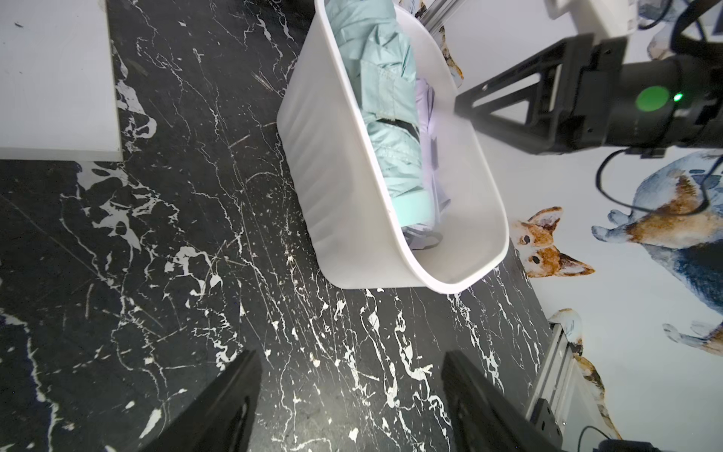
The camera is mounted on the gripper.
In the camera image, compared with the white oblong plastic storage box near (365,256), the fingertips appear lower.
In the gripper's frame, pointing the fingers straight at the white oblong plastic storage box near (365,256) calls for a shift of 1cm right and 2cm down.
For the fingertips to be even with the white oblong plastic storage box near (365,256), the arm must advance 10cm.
